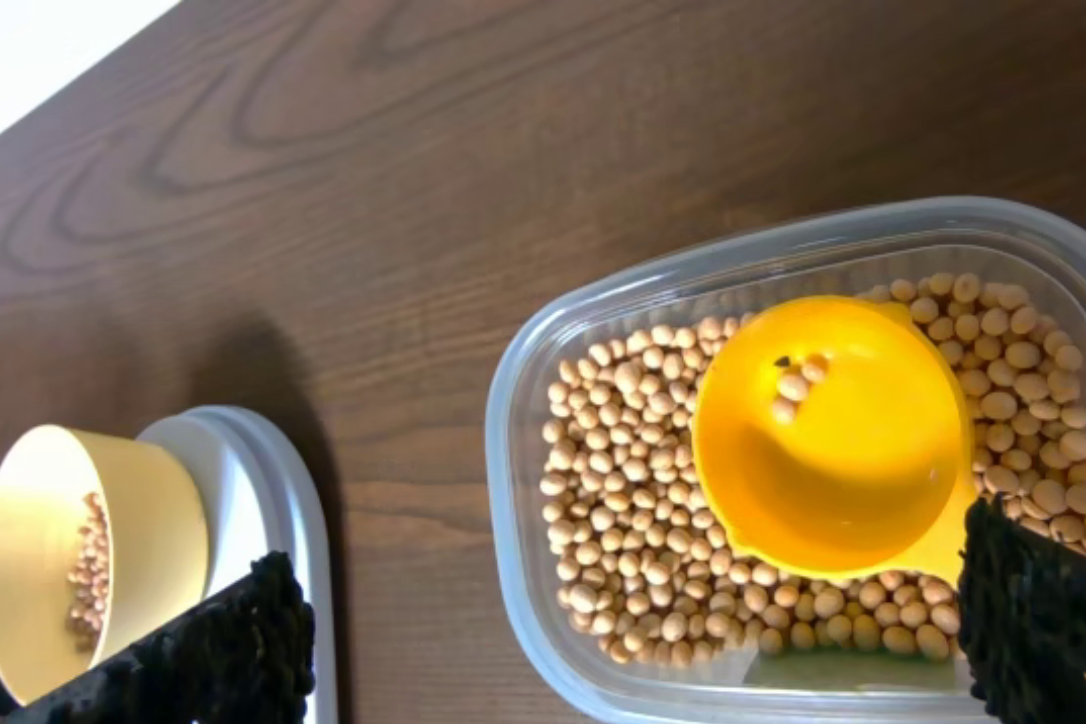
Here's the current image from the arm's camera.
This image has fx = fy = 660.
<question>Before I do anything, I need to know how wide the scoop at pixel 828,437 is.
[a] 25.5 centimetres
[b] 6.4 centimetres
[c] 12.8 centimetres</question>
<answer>[b] 6.4 centimetres</answer>
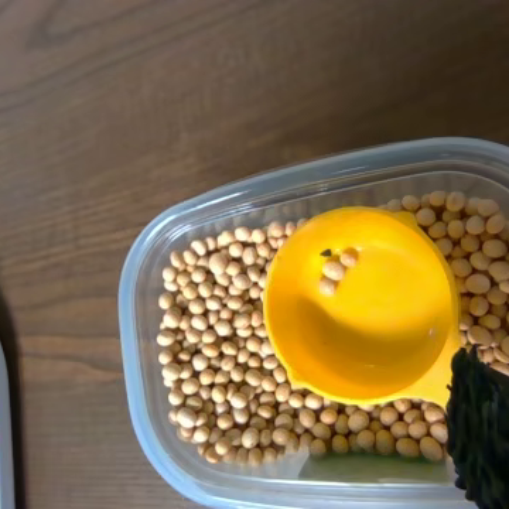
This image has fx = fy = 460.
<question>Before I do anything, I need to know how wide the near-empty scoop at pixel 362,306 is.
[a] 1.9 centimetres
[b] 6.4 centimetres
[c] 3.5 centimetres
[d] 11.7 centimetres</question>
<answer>[b] 6.4 centimetres</answer>
